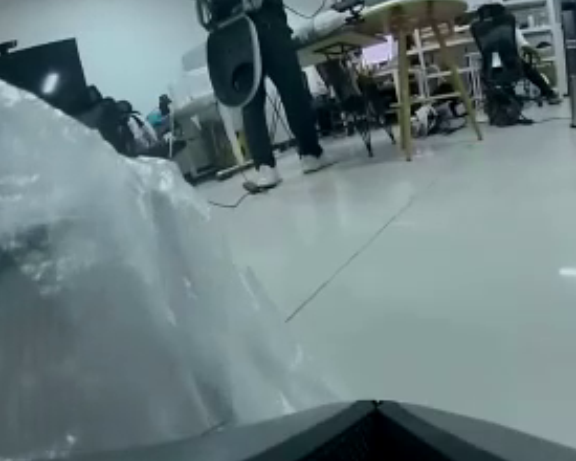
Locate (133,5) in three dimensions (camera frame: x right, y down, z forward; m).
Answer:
(-1.932, -2.572, 3.312)

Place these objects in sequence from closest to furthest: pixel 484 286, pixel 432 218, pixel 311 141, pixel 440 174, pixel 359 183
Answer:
pixel 484 286 < pixel 432 218 < pixel 440 174 < pixel 359 183 < pixel 311 141

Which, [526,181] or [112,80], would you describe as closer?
[526,181]

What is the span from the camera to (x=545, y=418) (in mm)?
183

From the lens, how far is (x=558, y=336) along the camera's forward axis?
0.820 feet

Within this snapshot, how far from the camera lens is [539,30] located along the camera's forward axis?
113.89 inches

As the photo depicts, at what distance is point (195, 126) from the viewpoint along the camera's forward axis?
388.3 centimetres

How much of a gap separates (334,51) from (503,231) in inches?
73.26

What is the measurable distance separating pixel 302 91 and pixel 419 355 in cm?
172.0

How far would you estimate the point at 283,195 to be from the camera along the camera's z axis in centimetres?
143.1

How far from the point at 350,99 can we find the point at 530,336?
3.950 m

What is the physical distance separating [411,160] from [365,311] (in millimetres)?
1151

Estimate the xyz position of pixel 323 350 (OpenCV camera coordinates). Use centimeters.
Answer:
(4.1, 15.6, 39.2)

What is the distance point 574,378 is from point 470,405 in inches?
4.34

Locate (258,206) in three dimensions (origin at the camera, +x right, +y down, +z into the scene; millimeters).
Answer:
(-128, -104, 1404)

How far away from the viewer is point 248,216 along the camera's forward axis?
49.28 inches

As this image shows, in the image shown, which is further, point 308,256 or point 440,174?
point 440,174

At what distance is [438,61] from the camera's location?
4122mm

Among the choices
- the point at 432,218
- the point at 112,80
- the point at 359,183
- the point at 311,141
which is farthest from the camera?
the point at 112,80

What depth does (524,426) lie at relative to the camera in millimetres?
187

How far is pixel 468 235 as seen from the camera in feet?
1.766

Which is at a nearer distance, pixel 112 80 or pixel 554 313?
pixel 554 313

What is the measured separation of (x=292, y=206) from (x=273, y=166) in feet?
2.105
